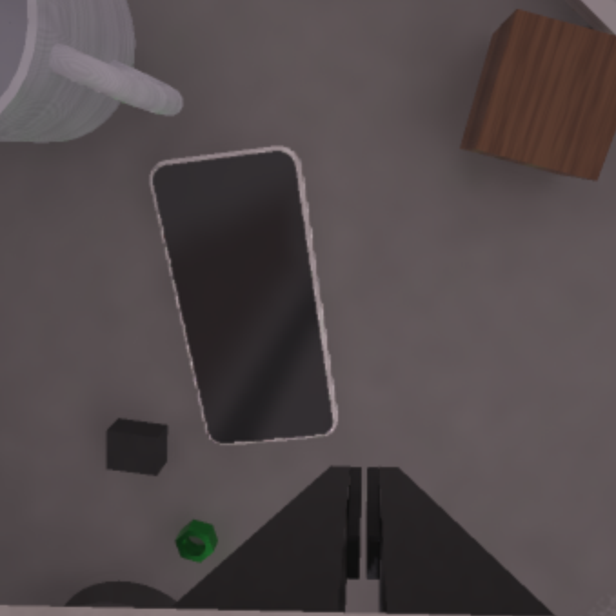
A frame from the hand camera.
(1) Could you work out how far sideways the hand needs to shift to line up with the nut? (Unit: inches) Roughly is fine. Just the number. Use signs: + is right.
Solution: -4
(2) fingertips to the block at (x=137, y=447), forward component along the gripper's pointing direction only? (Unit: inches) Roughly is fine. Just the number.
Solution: 6
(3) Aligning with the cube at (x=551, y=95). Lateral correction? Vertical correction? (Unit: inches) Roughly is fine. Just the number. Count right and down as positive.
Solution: 3, -3
